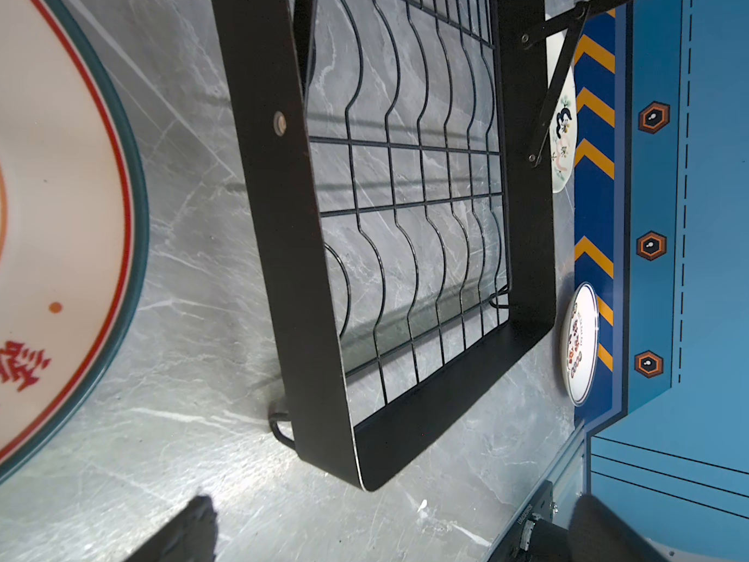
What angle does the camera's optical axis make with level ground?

45°.

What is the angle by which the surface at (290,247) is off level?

89°.

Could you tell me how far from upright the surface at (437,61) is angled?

89°.

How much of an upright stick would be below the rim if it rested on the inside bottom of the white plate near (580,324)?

0.013 metres.

